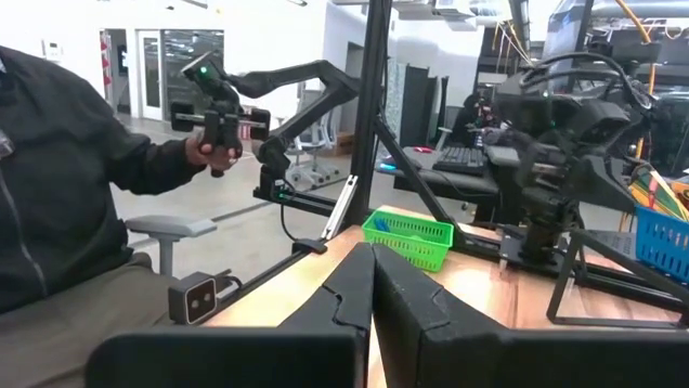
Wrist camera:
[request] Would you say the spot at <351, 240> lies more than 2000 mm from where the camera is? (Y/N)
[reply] N.
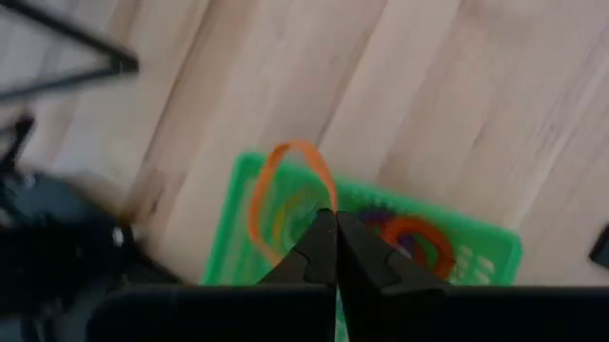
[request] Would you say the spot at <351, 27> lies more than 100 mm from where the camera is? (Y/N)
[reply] Y.
